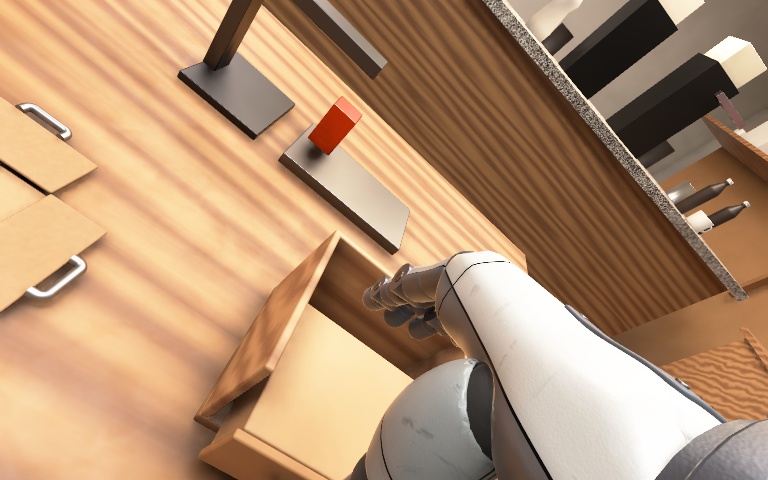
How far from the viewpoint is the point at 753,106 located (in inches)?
158.07

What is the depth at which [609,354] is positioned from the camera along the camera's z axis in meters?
0.081

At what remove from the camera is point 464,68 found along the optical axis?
1.706 metres

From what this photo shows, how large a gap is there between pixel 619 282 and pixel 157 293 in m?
2.430

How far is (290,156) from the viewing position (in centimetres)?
53.4

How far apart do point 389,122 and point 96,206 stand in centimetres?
169.8

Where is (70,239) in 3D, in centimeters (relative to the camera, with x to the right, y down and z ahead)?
(-24.6, 0.0, 30.2)

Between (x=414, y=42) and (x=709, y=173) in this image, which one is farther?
(x=709, y=173)

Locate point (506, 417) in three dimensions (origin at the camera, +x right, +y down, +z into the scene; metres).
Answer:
(0.025, 0.036, 0.079)

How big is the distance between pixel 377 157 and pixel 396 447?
0.683 metres

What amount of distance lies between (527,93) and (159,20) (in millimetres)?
1556

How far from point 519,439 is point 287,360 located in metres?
0.246

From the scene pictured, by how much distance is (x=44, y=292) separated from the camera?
0.884 feet

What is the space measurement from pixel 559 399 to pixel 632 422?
0.012m

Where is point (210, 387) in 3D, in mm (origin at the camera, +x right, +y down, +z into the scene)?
(-145, 123, 320)

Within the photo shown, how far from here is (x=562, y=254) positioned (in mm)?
2166

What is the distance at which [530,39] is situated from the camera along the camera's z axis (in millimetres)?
1533

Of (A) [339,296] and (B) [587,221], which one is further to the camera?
(B) [587,221]

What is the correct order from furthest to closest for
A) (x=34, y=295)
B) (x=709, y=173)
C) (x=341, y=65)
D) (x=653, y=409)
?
1. (x=709, y=173)
2. (x=341, y=65)
3. (x=34, y=295)
4. (x=653, y=409)

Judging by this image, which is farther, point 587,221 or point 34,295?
point 587,221

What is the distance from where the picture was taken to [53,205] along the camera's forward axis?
30.7 centimetres

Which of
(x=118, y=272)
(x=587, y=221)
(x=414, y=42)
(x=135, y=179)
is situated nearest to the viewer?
(x=118, y=272)

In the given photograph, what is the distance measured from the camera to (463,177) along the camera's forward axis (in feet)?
6.601
